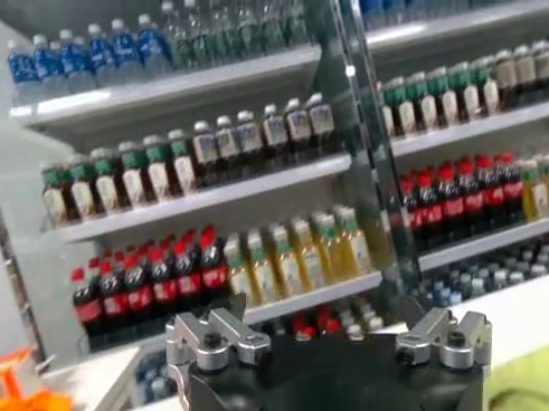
<question>Which lies at the greater depth: the spot at pixel (21, 302) or the spot at pixel (39, 135)?
A. the spot at pixel (21, 302) B. the spot at pixel (39, 135)</question>
<answer>B</answer>
<question>Estimate depth: the spot at pixel (294, 17).
A. 107.2 centimeters B. 156.4 centimeters C. 73.5 centimeters</question>
<answer>A</answer>
<question>How far is the spot at pixel (128, 59) from me, looking through this camera?
A. 69.9 centimeters B. 104.4 centimeters C. 156.1 centimeters D. 46.8 centimeters</question>
<answer>B</answer>
